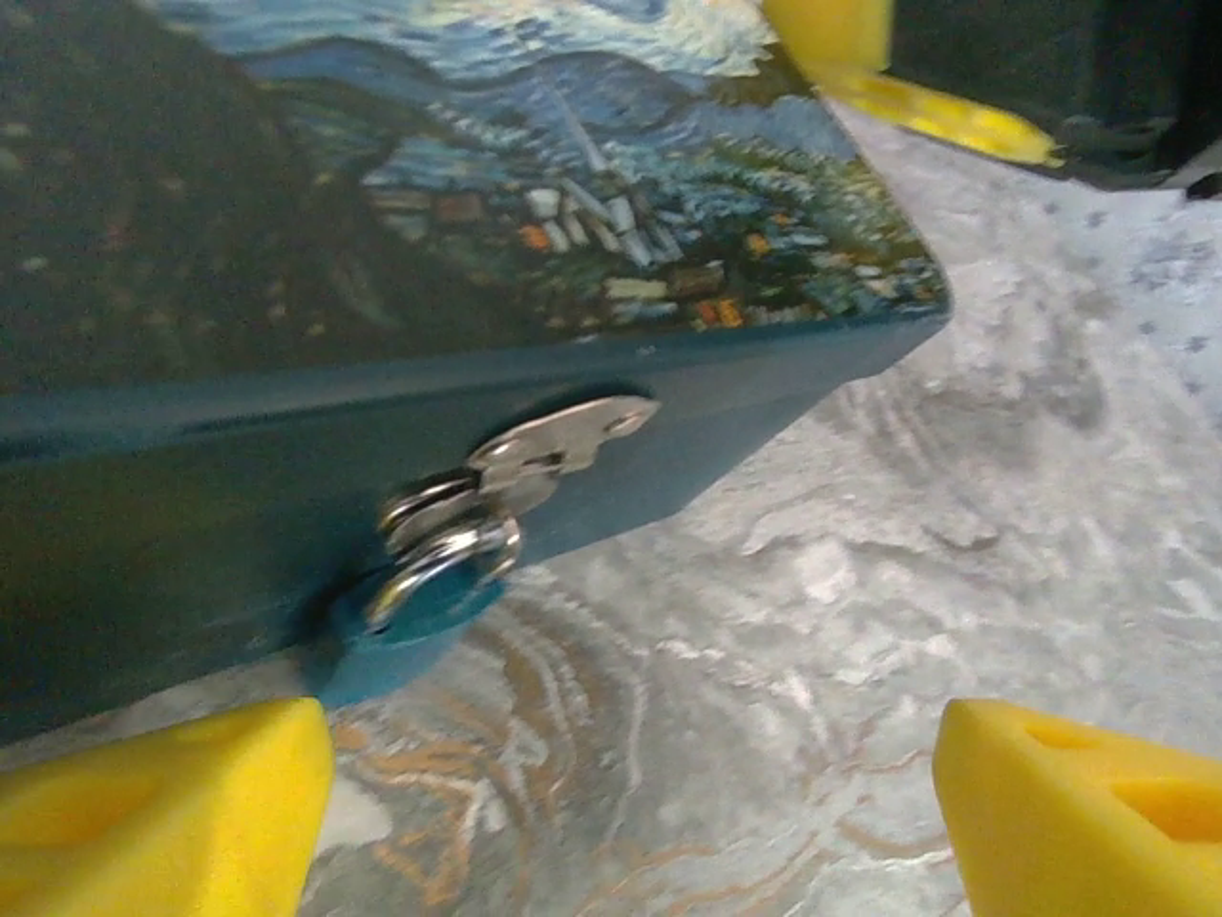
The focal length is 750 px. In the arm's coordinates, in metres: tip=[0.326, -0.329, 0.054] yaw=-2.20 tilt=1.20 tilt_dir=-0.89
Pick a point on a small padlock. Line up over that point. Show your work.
Small padlock: at (430, 583)
Going straight down, the gripper lands at: (502, 806)
Gap right in the image ≈ -0.029 m
Gap up in the image ≈ 0.014 m
Image right, in the arm's axes = (cos(yaw), sin(yaw)) = (cos(-2.20), sin(-2.20)) = (-0.589, -0.808)
Image up, in the arm's axes = (-sin(yaw), cos(yaw)) = (0.808, -0.589)
Move = gap right × image right + gap up × image up = -0.029 × (-0.589, -0.808) + 0.014 × (0.808, -0.589) = (0.028, 0.015) m
Target = tip + move = (0.326, -0.329) + (0.028, 0.015) = (0.354, -0.314) m
Length of the move = √(0.028² + 0.015²) = 0.032 m
Lined up already (within 0.02 m)? 0.032 ≥ 0.02, so no
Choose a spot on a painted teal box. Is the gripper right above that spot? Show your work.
Painted teal box: at (631, 230)
Going straight down, the gripper lands at: (502, 806)
Gap right in the image ≈ -0.026 m (measured in the arm's xy plane; from this camera angle, the point appears right of the landing spot)
Gap up in the image ≈ 0.038 m
Image right, in the arm's axes = (cos(yaw), sin(yaw)) = (cos(-2.20), sin(-2.20)) = (-0.589, -0.808)
Image up, in the arm's axes = (-sin(yaw), cos(yaw)) = (0.808, -0.589)
Move = gap right × image right + gap up × image up = -0.026 × (-0.589, -0.808) + 0.038 × (0.808, -0.589) = (0.046, -0.001) m
Target = tip + move = (0.326, -0.329) + (0.046, -0.001) = (0.372, -0.330) m
Length of the move = √(0.046² + (-0.001)²) = 0.046 m
Lined up (within 0.02 m)? 0.046 ≥ 0.02, so no
